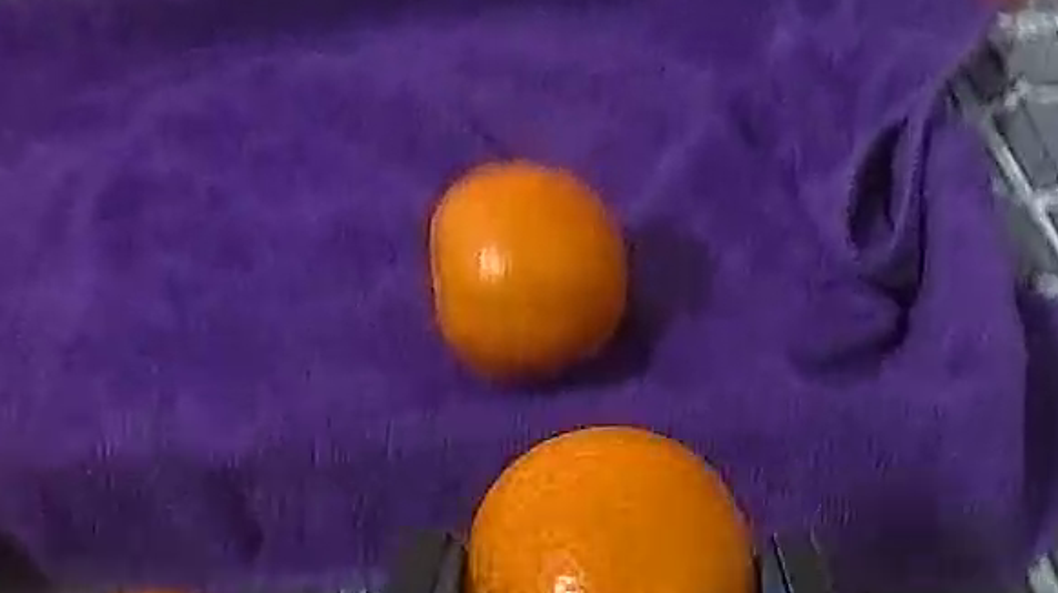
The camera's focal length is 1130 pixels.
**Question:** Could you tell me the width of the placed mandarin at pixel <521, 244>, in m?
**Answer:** About 0.038 m

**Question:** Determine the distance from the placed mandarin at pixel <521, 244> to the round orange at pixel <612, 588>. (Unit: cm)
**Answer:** About 11.8 cm

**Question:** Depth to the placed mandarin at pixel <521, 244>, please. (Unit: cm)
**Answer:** About 21.4 cm

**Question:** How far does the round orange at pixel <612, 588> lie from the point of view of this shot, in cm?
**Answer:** About 10.3 cm

